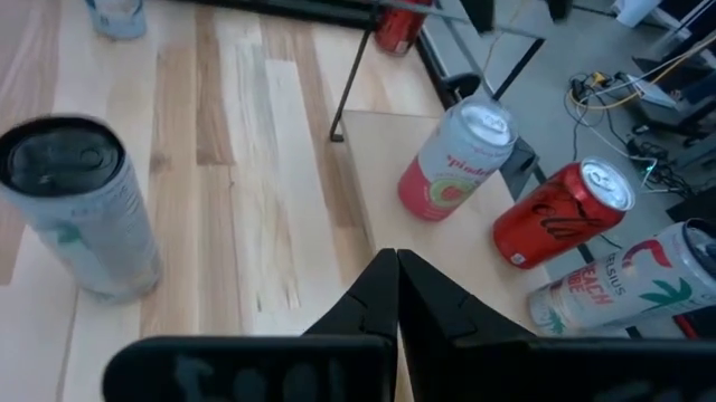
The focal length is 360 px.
<question>If a curtain were drawn across the photo starting from the left edge, would the white can at (650, 280) be hidden before the centre is? Return JSON.</question>
<answer>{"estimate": "no"}</answer>
<question>Starting at the camera, which would the arm touch after the shorter straight move, the black-topped can at (68, 179) or the red cola can at (577, 206)? Return JSON.</question>
<answer>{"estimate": "the black-topped can"}</answer>
<question>If this picture were projected onto a screen, which side would the red cola can at (577, 206) be on for the audience in front: left or right? Return JSON.</question>
<answer>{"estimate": "right"}</answer>
<question>Working rightmost-first in the camera view, which should be grasped before the other, the red cola can at (577, 206) or the pink can at (465, 150)? Return JSON.</question>
<answer>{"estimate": "the red cola can"}</answer>
<question>To centre the white can at (650, 280) in a zoomed-in view, which direction should the image itself be dragged, left or right? Return JSON.</question>
<answer>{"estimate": "left"}</answer>
<question>Where, right or left, would the black-topped can at (68, 179) be in a left-right mirrored copy of the picture? Return JSON.</question>
<answer>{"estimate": "right"}</answer>
